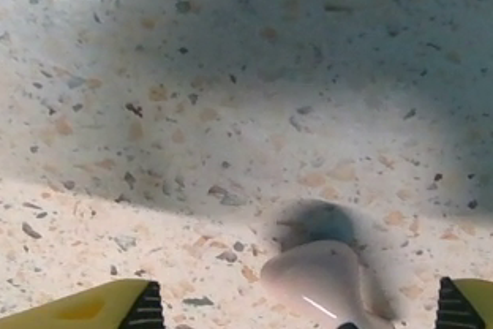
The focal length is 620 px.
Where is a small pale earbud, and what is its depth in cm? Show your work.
Position in the image: (313, 277)
Opposite edges: (319, 322), (357, 258)
Size in the image = sqrt((357 - 319)**2 + (322 - 258)**2) = 74 px
Actual size ~ 1.2 cm
Distance = focal length * actual size / size in the image = 620 * 1.2 / 74 = 10.1 cm
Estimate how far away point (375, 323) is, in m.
0.10
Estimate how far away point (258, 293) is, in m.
0.12
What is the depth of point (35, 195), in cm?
10.6
